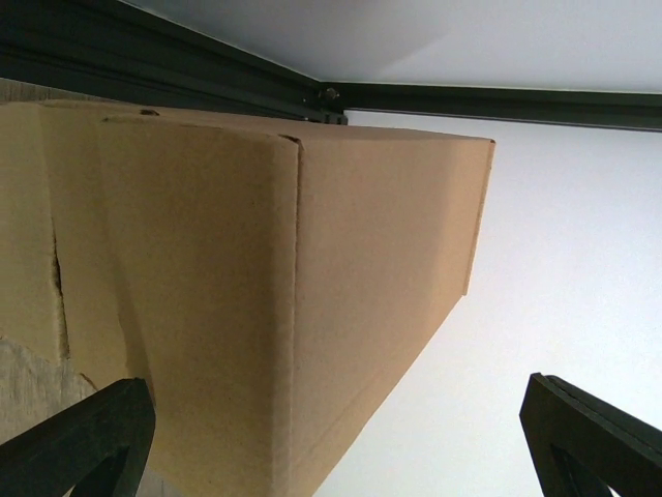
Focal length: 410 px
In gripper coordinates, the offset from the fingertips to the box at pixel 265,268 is 1.3 centimeters left, 3.8 centimeters up and 0.7 centimeters back.
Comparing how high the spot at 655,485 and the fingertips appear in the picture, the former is lower.
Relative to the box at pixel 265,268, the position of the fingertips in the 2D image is lower.
